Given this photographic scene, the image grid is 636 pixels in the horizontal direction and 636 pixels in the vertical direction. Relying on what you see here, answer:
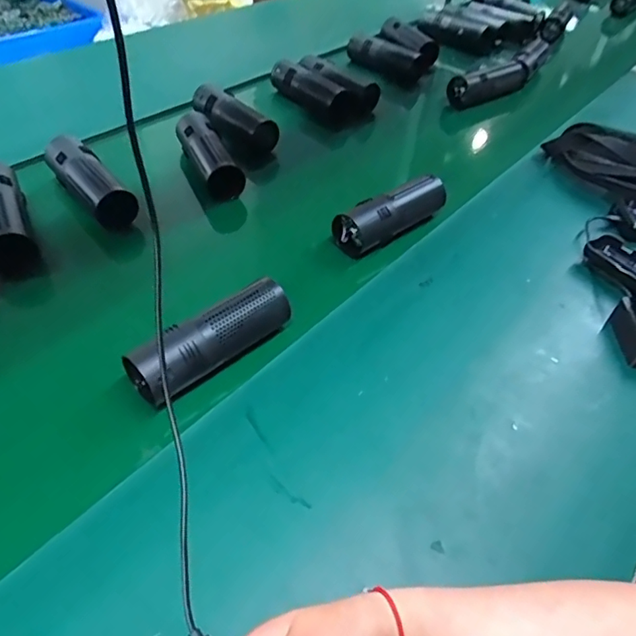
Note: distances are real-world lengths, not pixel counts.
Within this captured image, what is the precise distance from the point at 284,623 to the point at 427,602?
3.65 inches

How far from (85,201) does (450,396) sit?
1.619 ft

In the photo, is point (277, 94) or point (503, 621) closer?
point (503, 621)

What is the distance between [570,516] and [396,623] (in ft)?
0.737

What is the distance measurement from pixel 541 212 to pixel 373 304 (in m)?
0.329

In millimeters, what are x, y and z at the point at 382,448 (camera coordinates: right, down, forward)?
(57, 116, 456)

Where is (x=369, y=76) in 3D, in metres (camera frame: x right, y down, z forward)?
(0.112, -0.529, 1.127)

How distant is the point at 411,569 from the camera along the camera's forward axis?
391 mm

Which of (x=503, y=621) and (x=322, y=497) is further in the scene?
(x=322, y=497)

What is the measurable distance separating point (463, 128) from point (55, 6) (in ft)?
5.622

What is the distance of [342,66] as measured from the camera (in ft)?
3.757

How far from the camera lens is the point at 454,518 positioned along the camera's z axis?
417 millimetres

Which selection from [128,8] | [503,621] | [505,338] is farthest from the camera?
[128,8]

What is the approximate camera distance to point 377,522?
414 millimetres

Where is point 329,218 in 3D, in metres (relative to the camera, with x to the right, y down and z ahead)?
(0.025, -0.217, 1.117)

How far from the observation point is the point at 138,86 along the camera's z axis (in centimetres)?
223.6

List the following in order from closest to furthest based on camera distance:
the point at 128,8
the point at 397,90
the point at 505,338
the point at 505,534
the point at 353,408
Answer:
the point at 505,534, the point at 353,408, the point at 505,338, the point at 397,90, the point at 128,8

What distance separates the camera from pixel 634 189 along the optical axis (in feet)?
2.472

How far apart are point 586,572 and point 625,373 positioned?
0.216m

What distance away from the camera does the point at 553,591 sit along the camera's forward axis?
32.5 centimetres

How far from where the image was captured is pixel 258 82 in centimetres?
101.1

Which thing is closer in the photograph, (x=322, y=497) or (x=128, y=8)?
(x=322, y=497)

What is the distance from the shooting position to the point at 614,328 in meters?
0.556
